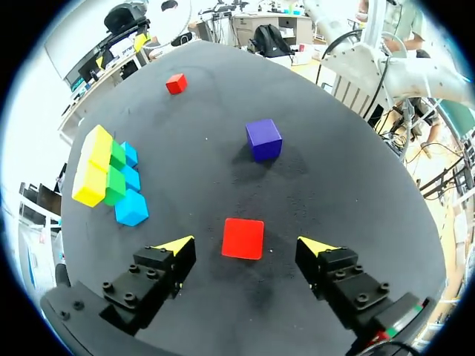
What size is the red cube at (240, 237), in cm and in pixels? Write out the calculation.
Physical size ≈ 3.0 cm
Edges: (223, 236), (263, 240)
Apparent size = √((263 - 223)² + (240 - 236)²) = 40 px
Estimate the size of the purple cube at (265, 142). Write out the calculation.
Physical size ≈ 4.3 cm
Edges: (260, 121), (269, 159)
Apparent size = √((269 - 260)² + (159 - 121)²) = 39 px
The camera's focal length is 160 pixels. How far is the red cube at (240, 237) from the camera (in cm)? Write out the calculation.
Depth = focal length · physical size / apparent size = 160 · 3.0 / 40 = 12.0 cm
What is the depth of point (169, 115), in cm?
23.0
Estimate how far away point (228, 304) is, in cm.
11.4
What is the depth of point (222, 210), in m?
0.154
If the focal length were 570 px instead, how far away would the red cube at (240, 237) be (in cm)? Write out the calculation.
Depth = focal length · physical size / apparent size = 570 · 3.0 / 40 = 42.8 cm
